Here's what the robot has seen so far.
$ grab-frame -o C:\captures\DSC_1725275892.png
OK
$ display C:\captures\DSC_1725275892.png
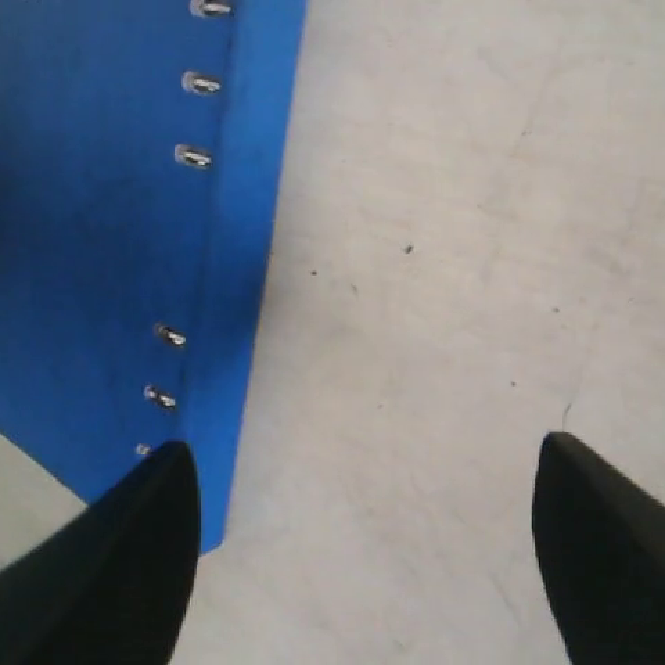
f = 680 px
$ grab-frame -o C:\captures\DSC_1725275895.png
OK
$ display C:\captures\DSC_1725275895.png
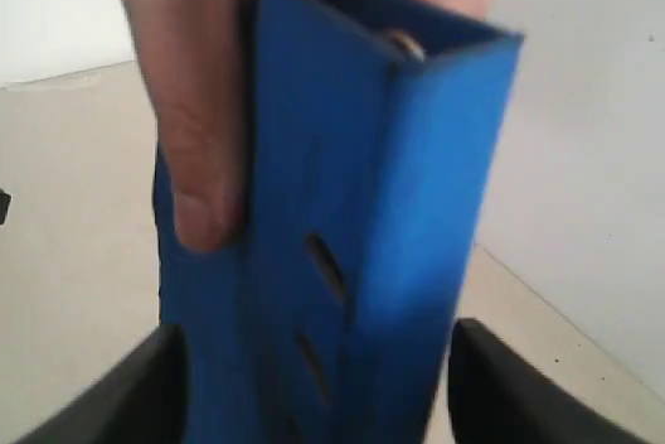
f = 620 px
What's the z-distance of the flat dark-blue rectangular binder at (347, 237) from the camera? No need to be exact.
0.08 meters
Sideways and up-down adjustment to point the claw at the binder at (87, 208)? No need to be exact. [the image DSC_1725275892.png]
0.09 meters to the left, then 0.03 meters up
